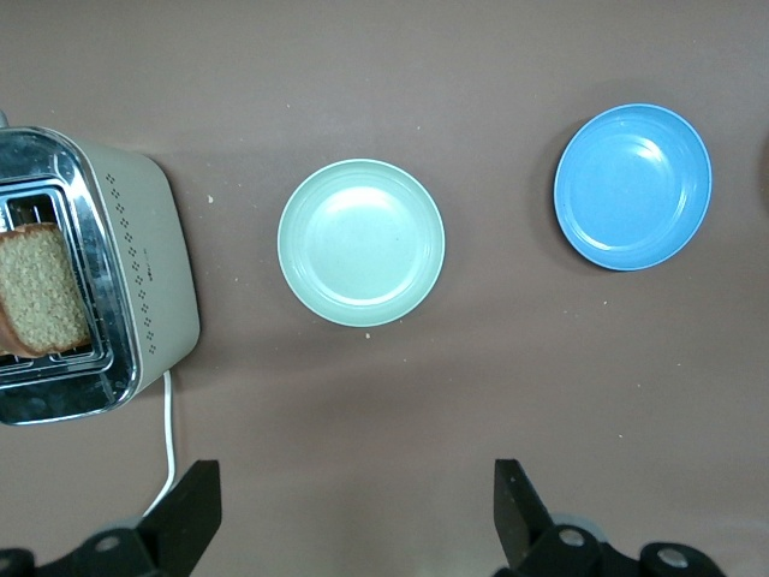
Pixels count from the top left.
Seen from the wrist camera, should the robot steer its gripper left or right to retreat from the toaster? -> right
With pixel x growing to the right, is the gripper's x-coordinate smaller or larger than the toaster's in the camera image? -> larger
